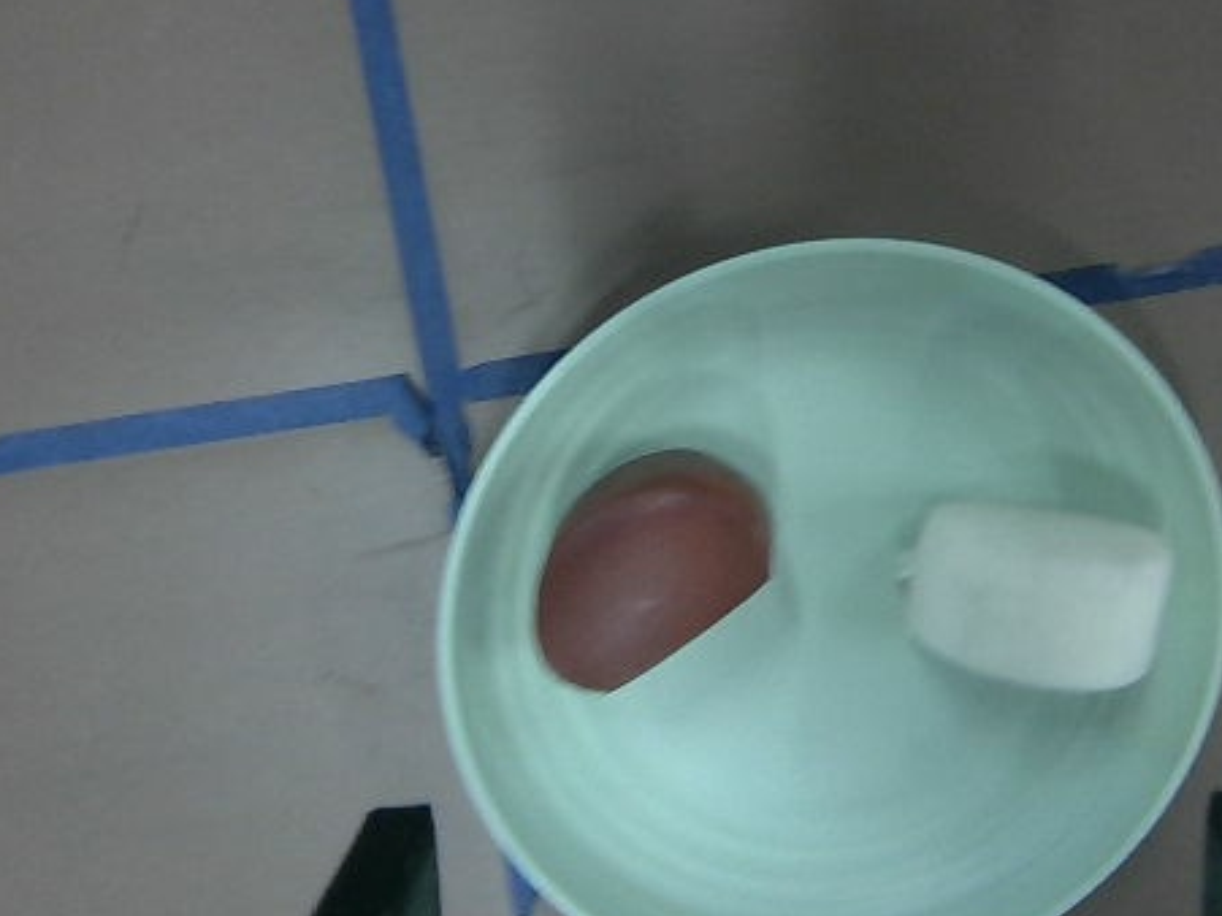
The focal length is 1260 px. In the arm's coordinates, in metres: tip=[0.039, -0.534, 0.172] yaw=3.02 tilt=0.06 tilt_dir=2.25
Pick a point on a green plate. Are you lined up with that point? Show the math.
Green plate: pixel (800, 811)
Going straight down, the gripper lands at: (747, 538)
Gap right in the image ≈ 0.016 m
Gap up in the image ≈ -0.090 m
Image right, in the arm's axes = (cos(yaw), sin(yaw)) = (cos(3.02), sin(3.02)) = (-0.993, 0.121)
Image up, in the arm's axes = (-sin(yaw), cos(yaw)) = (-0.121, -0.993)
Move = gap right · image right + gap up · image up = 0.016 · (-0.993, 0.121) + (-0.090) · (-0.121, -0.993) = (-0.005, 0.091) m
New position = tip + move = (0.039, -0.534) + (-0.005, 0.091) = (0.034, -0.443) m
Distance to move = √((-0.005)² + 0.091²) = 0.091 m
Lined up (within 0.02 m)? 0.091 ≥ 0.02, so no
